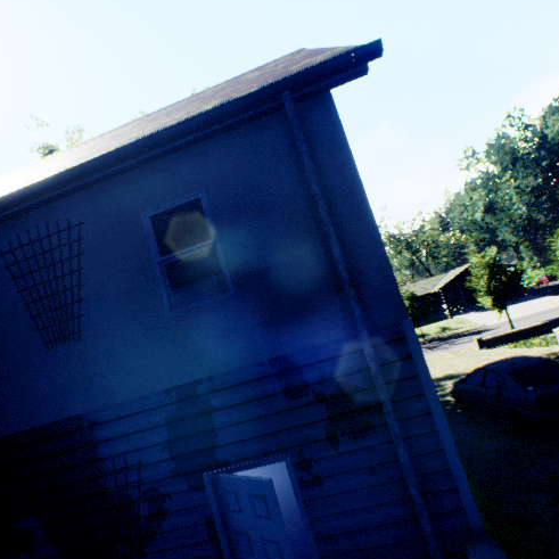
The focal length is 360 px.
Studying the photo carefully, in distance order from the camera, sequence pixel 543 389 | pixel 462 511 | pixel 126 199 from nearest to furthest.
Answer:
pixel 462 511 < pixel 126 199 < pixel 543 389

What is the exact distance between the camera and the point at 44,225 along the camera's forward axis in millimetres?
5616

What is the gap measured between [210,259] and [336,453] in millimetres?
11488

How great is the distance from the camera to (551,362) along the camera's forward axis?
9.99 meters

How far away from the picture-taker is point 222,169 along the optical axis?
17.2ft

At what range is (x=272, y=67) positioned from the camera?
341 inches

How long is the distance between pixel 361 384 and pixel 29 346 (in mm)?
4984

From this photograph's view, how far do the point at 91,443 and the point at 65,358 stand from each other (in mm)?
1317

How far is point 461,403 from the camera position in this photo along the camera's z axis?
12.6m

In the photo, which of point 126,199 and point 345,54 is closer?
point 345,54

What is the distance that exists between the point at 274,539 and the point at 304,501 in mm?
632

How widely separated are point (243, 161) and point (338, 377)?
3254mm

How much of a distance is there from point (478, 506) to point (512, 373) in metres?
4.99

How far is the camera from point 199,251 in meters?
5.22

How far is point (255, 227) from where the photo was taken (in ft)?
16.7

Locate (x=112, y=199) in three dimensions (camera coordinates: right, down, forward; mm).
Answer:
(-2540, -1203, 5477)

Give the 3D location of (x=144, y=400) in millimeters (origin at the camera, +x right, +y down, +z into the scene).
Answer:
(-1939, 1725, 5070)

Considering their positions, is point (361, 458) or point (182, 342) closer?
point (361, 458)

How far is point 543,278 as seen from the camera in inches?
2847

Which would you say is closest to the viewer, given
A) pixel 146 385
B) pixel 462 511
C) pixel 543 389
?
pixel 462 511

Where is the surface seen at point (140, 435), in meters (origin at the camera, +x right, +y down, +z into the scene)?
(-1.98, 2.22, 5.03)

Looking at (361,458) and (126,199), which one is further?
(126,199)

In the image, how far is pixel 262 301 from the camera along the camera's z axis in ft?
16.3
